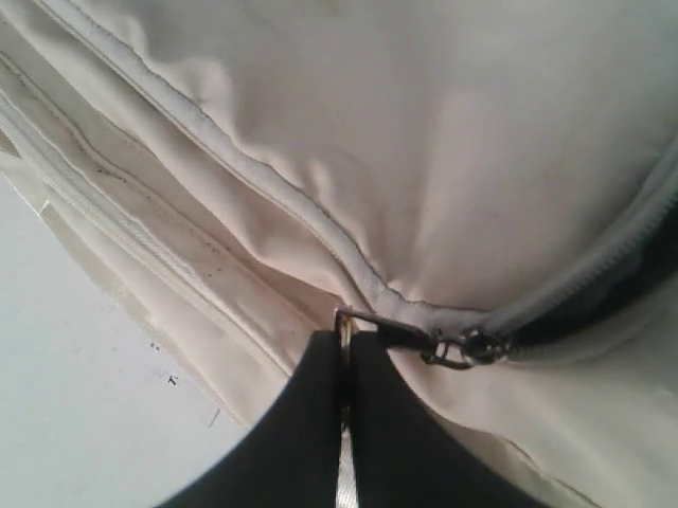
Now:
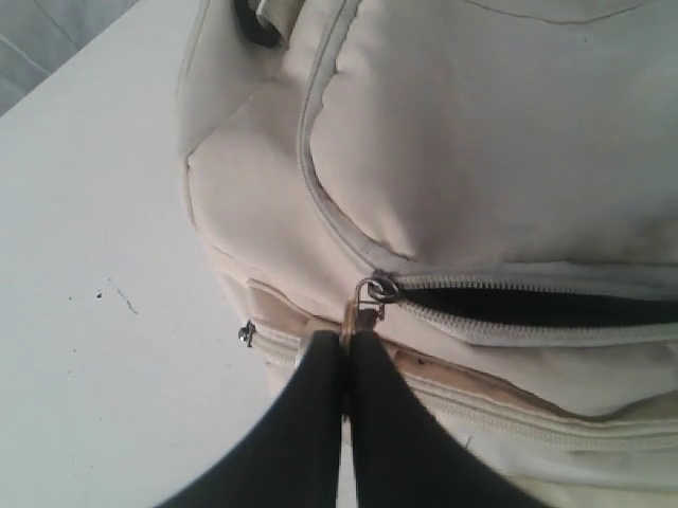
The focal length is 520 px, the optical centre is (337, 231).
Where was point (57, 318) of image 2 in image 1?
out of view
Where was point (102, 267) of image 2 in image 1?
out of view
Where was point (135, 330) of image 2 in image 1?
out of view
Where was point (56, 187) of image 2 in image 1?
out of view
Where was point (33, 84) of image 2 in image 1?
out of view
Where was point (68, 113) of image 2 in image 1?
out of view
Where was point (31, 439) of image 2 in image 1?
out of view
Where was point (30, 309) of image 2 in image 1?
out of view
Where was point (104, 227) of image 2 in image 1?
out of view
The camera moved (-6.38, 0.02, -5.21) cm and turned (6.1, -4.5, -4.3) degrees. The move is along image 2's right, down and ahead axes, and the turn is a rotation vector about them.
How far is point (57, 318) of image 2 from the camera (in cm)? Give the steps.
Same point in image 1: out of view, so can't triangulate
Depth by eye ≈ 42.8 cm
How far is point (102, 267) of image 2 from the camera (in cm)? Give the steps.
Same point in image 1: out of view, so can't triangulate
Depth by eye ≈ 43.6 cm
